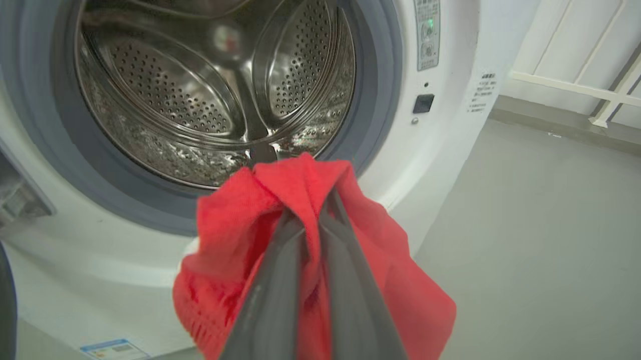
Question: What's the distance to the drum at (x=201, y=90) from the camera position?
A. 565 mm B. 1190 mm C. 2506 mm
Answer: A. 565 mm

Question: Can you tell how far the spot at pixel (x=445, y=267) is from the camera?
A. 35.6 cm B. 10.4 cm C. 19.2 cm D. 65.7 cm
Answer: D. 65.7 cm

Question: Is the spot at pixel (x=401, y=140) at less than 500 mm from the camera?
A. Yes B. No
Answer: A. Yes

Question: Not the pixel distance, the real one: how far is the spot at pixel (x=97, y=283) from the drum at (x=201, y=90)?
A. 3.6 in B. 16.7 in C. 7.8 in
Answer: B. 16.7 in

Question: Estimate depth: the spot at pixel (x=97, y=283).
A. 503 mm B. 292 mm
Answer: B. 292 mm

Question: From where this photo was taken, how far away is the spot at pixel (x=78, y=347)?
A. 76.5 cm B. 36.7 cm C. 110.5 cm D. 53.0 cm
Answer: B. 36.7 cm

